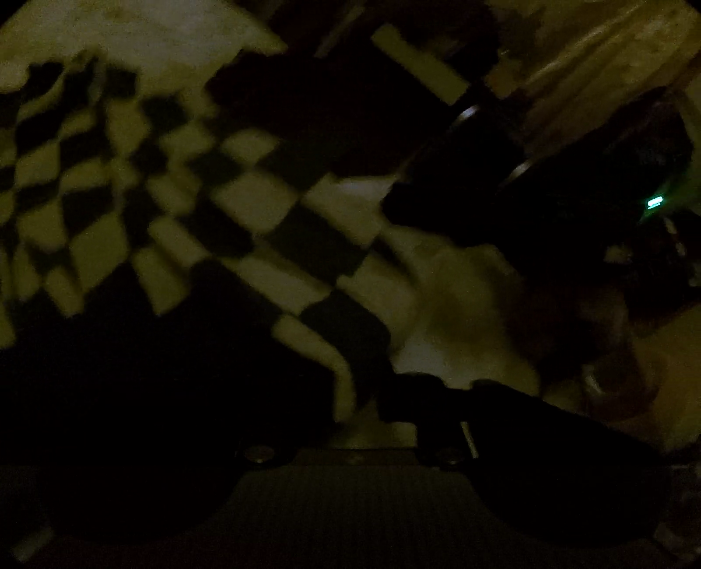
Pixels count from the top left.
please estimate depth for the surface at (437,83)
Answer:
Roughly 86.9 centimetres.
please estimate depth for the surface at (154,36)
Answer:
Roughly 30.3 centimetres.
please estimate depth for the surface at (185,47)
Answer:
Roughly 32.6 centimetres.
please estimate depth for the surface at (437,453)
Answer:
Roughly 6.3 centimetres.
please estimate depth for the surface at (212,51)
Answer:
Roughly 35.6 centimetres.
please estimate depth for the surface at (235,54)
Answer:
Roughly 38.1 centimetres.
